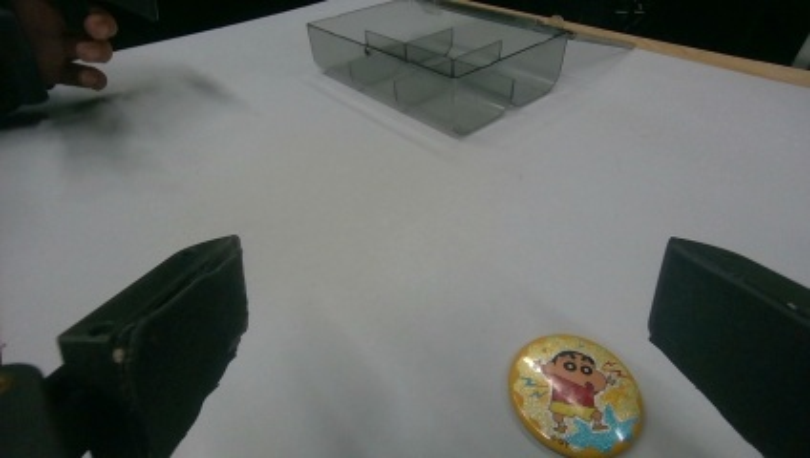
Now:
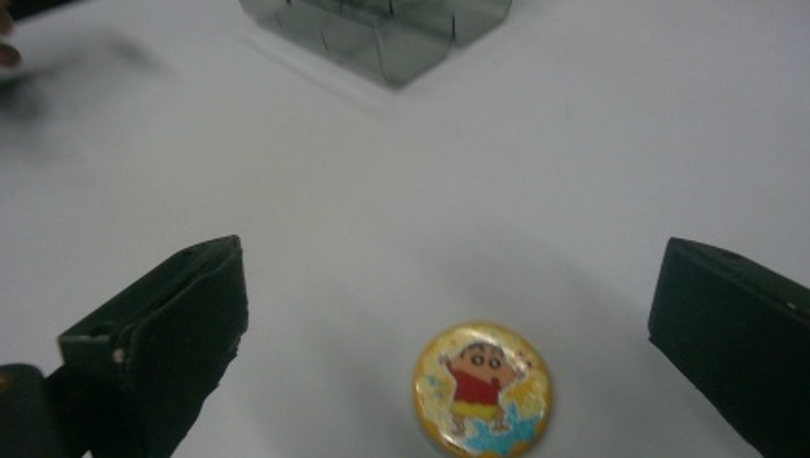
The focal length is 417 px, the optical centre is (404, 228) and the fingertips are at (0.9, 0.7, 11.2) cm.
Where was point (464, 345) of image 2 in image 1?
[556, 352]
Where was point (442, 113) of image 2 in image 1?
[505, 160]
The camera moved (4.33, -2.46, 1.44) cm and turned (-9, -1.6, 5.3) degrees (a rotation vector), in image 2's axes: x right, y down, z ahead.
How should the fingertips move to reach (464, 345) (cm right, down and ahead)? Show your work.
Match in image 1: (556, 352)
Lens distortion: small
Corrected for the turn = (556, 352) rotated by (9, 1.6, -5.3) degrees = (572, 270)
Disparity in x = 572 − 464 = 108 px
Pixels from centre = 572 − 404 = 168 px
Depth = (focal length × move right − pixels from centre × move ahead) ÷ disparity = (417 × 4.33 − 168 × 1.44) ÷ 108 = (1805.61 − 241.92) ÷ 108 = 1563.69 ÷ 108 = 14.5 cm
Right of the camera = (x − centre x) × depth ÷ focal length = (464 − 404) × 14.5 ÷ 417 = 2.1 cm
Down from the camera = (y − centre y) × depth ÷ focal length = (345 − 228) × 14.5 ÷ 417 = 4.1 cm
Offset = (right, down, depth) − fingertips = (2.1, 4.1, 14.5) − (0.9, 0.7, 11.2) = (1.2, 3.4, 3.3) cm
Between the fingers? no
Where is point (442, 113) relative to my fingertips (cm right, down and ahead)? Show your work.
Match in image 1: (505, 160)
Lens distortion: small
Corrected for the turn = (505, 160) rotated by (9, 1.6, -5.3) degrees = (512, 79)
Disparity in x = 512 − 442 = 70 px
Pixels from centre = 512 − 404 = 108 px
Depth = (focal length × move right − pixels from centre × move ahead) ÷ disparity = (417 × 4.33 − 108 × 1.44) ÷ 70 = (1805.61 − 155.52) ÷ 70 = 1650.09 ÷ 70 = 23.6 cm
Right of the camera = (x − centre x) × depth ÷ focal length = (442 − 404) × 23.6 ÷ 417 = 2.2 cm
Down from the camera = (y − centre y) × depth ÷ focal length = (113 − 228) × 23.6 ÷ 417 = -6.5 cm
Offset = (right, down, depth) − fingertips = (2.2, -6.5, 23.6) − (0.9, 0.7, 11.2) = (1.3, -7.2, 12.4) cm
Between the fingers? no
